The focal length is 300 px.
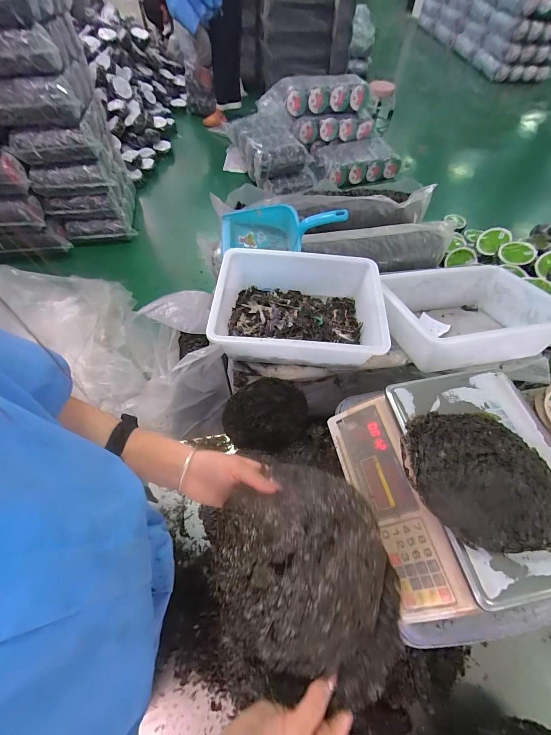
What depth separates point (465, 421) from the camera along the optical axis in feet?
1.56

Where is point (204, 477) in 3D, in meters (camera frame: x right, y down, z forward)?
(-0.092, 0.142, 0.390)

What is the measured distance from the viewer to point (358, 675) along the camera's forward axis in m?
0.31

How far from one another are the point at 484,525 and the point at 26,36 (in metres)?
2.50

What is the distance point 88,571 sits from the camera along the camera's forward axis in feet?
0.69

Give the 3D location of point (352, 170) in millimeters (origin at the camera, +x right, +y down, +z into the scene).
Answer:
(594, -1523, 2342)

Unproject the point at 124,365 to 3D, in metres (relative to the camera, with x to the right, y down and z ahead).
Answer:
(-0.698, -0.011, 1.404)

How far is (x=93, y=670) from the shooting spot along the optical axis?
0.20m

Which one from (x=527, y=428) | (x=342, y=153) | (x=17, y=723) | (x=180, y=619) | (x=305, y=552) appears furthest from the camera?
(x=342, y=153)

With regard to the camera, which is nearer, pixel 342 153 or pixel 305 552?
pixel 305 552

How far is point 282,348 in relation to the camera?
22.92 inches

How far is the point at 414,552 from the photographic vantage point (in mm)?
448

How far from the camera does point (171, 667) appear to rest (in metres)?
0.54

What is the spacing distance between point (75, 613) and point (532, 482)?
1.785ft

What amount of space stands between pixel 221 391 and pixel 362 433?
1.818 feet

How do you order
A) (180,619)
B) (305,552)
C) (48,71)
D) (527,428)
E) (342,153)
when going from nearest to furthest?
(305,552)
(527,428)
(180,619)
(48,71)
(342,153)

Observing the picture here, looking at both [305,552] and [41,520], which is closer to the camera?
[41,520]

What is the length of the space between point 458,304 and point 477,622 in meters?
0.68

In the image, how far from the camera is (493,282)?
0.78 metres

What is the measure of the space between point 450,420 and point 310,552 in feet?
0.98

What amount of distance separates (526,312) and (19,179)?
2.34m

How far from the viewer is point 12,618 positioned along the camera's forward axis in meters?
0.17

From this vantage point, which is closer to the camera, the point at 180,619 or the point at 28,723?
the point at 28,723
